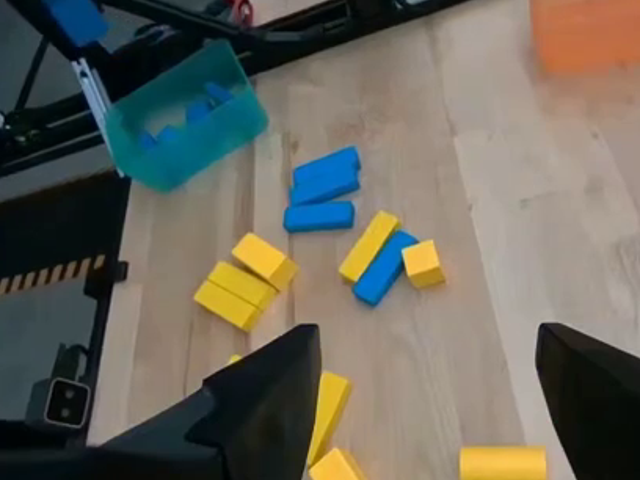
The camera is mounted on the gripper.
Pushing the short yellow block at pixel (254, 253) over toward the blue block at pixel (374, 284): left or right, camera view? Right
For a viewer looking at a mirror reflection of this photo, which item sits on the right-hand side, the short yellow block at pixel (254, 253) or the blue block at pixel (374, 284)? The short yellow block
